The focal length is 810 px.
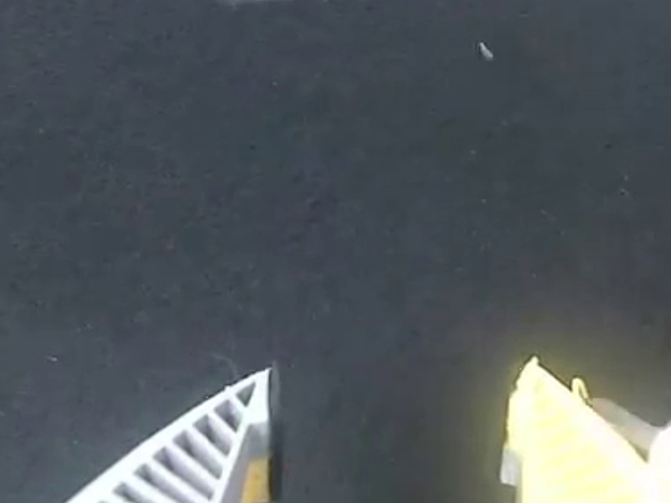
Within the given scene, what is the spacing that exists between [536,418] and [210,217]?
0.463 feet

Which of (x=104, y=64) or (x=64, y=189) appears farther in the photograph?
(x=104, y=64)

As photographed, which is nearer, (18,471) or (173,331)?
(18,471)

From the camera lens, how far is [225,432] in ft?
0.393

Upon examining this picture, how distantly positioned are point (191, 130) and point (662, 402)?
0.506 feet

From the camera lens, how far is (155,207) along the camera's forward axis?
233 mm

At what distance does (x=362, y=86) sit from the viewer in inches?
10.22

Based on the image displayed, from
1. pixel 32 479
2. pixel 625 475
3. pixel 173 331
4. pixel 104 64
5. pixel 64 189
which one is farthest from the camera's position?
pixel 104 64

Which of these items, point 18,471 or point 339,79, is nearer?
point 18,471

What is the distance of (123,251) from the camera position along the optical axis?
8.84 inches

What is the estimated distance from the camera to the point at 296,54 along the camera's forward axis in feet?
0.878

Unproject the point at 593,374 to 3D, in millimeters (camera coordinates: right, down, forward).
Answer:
(65, 31, 203)

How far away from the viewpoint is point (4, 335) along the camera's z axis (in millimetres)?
211

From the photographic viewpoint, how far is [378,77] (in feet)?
0.859

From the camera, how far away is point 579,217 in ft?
0.755

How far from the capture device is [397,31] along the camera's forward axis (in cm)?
27.4

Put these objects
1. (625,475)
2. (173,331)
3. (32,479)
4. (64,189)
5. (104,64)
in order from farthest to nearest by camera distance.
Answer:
(104,64), (64,189), (173,331), (32,479), (625,475)

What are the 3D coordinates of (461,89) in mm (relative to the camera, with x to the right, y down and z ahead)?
(40, -52, 259)

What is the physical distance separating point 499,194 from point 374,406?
0.076 metres

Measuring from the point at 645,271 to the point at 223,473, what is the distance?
151 millimetres

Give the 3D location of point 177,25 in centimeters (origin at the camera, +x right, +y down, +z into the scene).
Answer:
(-5.3, -7.6, 27.5)

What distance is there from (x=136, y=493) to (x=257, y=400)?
0.028m

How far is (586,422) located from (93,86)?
204 mm
